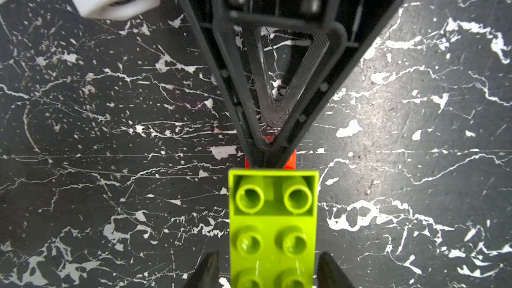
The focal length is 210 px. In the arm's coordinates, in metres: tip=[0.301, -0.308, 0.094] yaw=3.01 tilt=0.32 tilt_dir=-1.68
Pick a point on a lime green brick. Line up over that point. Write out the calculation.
Lime green brick: at (273, 196)
Spot straight below the gripper: (269, 264)
Gap right in the image: about 0.001 m
Gap up in the image: about 0.034 m
Image right, in the arm's axes = (cos(yaw), sin(yaw)) = (cos(3.01), sin(3.01)) = (-0.991, 0.131)
Image up, in the arm's axes = (-sin(yaw), cos(yaw)) = (-0.131, -0.991)
Move = gap right * image right + gap up * image up = 0.001 * (-0.991, 0.131) + 0.034 * (-0.131, -0.991) = (-0.005, -0.034) m
New position = tip + move = (0.301, -0.308) + (-0.005, -0.034) = (0.296, -0.342) m
Distance to move = sqrt((-0.005)^2 + (-0.034)^2) = 0.034 m
Already lined up (within 0.02 m)? 0.034 >= 0.02, so no
